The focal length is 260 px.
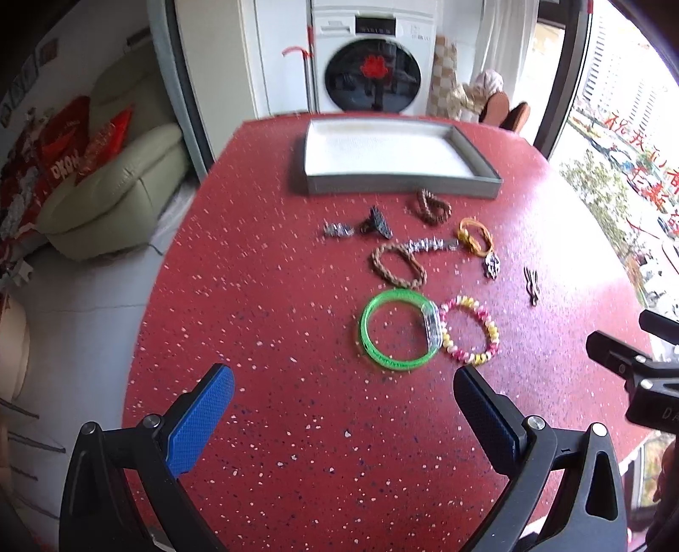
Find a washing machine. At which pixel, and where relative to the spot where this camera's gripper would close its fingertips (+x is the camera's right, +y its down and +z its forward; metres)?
(373, 68), offset (0.153, -1.119, 0.802)

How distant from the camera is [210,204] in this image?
342mm

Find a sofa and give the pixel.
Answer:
(114, 191)

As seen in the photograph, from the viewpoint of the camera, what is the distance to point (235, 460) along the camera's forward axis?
171 millimetres

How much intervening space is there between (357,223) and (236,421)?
0.812 ft

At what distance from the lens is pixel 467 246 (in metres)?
0.283

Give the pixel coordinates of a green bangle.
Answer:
(397, 329)

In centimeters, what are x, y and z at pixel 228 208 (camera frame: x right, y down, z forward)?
(-16.1, -11.5, 33.3)

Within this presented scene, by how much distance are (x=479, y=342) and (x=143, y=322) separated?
14.16 inches

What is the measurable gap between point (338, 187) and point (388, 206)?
0.068 meters

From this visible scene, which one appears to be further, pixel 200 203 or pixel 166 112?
pixel 166 112

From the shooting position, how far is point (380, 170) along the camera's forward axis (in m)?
0.360

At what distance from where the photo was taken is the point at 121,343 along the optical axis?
30.83 inches

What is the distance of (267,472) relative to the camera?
0.548 feet

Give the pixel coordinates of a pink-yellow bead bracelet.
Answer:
(468, 330)

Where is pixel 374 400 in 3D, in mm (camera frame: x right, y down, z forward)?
(26, 89, 199)

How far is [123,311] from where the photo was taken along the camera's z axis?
2.814 feet

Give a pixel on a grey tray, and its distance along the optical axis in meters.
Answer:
(398, 187), 0.325 meters

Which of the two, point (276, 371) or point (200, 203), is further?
point (200, 203)

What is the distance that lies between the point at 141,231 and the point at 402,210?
1068mm

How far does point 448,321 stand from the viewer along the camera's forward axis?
0.769 feet

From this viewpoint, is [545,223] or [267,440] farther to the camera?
[545,223]
